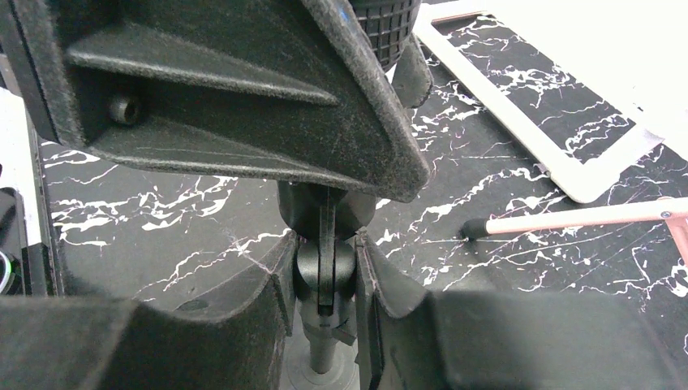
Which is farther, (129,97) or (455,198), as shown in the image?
(455,198)

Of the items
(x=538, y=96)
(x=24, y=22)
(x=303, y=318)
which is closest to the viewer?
(x=24, y=22)

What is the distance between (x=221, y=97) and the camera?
7.9 cm

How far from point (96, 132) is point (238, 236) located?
267mm

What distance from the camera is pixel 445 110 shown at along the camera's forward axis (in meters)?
0.468

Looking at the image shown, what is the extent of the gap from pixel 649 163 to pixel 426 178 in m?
0.520

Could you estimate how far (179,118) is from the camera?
8.4 cm

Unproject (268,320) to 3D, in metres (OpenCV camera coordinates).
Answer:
(-0.017, 0.028, 0.080)

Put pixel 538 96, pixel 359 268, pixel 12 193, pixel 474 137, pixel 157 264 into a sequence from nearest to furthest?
pixel 359 268 → pixel 157 264 → pixel 12 193 → pixel 474 137 → pixel 538 96

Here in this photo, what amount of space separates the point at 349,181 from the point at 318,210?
0.077 feet

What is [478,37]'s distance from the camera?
583 mm

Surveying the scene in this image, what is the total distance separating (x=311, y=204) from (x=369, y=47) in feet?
0.170

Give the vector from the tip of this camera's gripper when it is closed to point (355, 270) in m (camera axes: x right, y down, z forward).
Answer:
(0.012, 0.007, -0.026)

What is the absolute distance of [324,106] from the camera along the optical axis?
0.078 meters

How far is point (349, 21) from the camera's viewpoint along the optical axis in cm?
6.6

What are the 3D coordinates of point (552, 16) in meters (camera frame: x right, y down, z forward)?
(0.337, -0.295, 0.564)

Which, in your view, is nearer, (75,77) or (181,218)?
(75,77)

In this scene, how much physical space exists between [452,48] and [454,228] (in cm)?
29.1

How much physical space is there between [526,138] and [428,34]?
22.3 cm

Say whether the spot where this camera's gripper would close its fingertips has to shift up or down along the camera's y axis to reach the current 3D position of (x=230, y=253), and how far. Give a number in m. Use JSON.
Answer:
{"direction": "down", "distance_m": 0.033}

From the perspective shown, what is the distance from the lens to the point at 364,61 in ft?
0.229

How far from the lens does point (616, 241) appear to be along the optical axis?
1.226ft

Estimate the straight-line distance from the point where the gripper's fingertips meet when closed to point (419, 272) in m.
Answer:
0.203

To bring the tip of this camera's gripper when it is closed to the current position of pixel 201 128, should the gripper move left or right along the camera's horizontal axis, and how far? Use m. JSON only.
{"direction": "left", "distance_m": 0.027}

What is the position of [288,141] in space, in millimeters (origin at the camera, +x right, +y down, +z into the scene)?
(-14, -14, 86)

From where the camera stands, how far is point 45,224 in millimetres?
320

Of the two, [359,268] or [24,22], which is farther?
[359,268]
